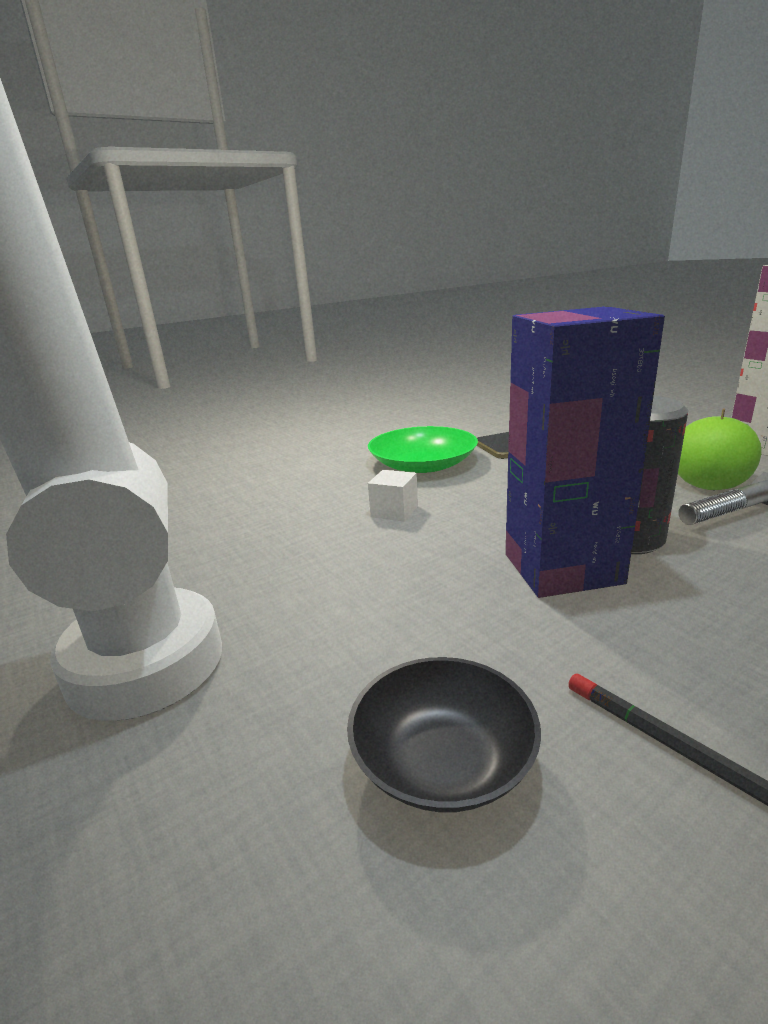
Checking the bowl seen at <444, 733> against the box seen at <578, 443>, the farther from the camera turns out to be the box.
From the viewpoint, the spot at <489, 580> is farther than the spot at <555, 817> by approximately 186 mm.
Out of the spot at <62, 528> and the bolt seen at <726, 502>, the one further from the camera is the bolt seen at <726, 502>.
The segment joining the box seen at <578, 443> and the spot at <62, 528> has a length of 313 mm.
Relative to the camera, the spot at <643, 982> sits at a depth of 201 mm.
